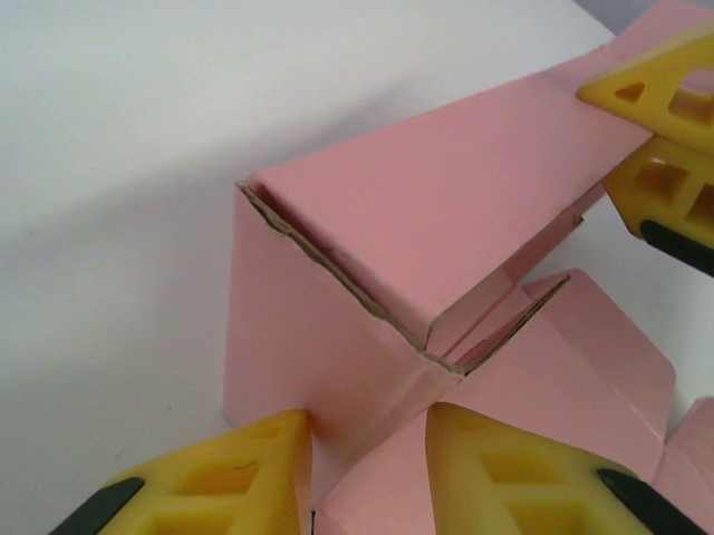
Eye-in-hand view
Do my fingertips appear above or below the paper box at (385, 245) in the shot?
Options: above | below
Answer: below
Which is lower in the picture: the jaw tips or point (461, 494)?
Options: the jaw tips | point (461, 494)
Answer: point (461, 494)
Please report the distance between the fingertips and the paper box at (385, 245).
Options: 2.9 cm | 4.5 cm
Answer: 4.5 cm
